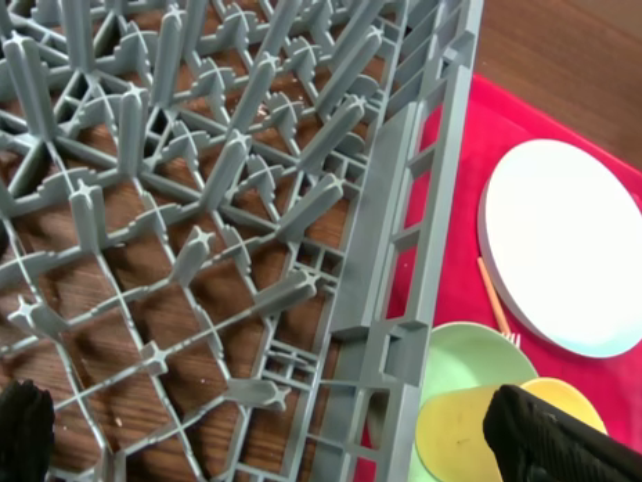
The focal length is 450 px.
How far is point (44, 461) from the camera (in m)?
0.094
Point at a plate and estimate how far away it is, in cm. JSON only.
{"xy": [569, 250], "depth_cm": 38.1}
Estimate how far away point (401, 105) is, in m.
0.324
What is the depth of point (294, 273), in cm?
21.5
